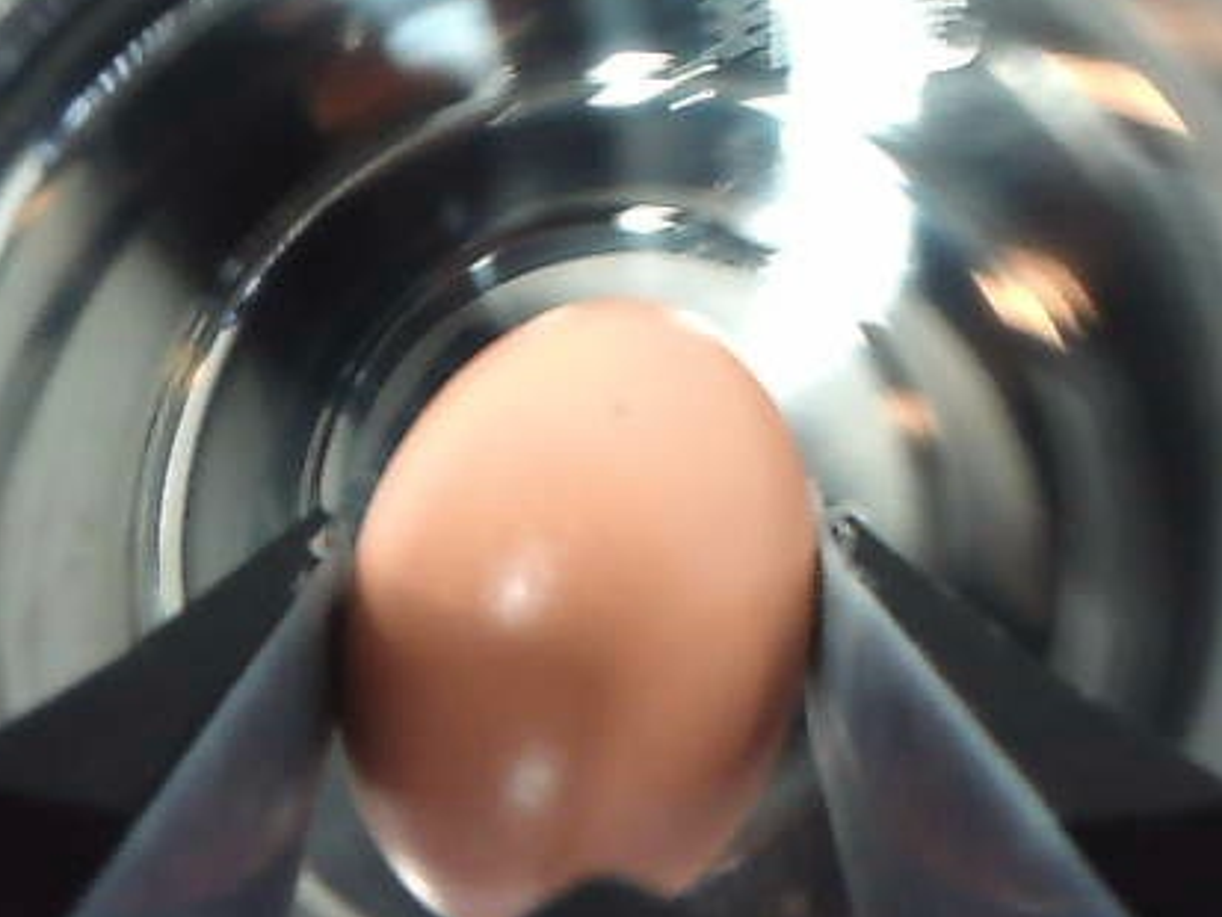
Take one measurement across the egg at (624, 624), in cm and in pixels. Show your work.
True size: about 3.9 cm
Edges: (350, 602), (807, 639)
Size in pixels = sqrt((807 - 350)^2 + (639 - 602)^2) = 458 px
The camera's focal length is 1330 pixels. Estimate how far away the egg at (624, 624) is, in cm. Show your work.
Depth = focal length * true size / size in pixels = 1330 * 3.9 / 458 = 11.3 cm
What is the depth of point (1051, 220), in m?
0.23
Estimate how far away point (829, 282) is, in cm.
28.4
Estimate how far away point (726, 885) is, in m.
0.23
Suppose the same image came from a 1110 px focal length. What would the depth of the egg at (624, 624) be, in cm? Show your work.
Depth = focal length * true size / size in pixels = 1110 * 3.9 / 458 = 9.5 cm
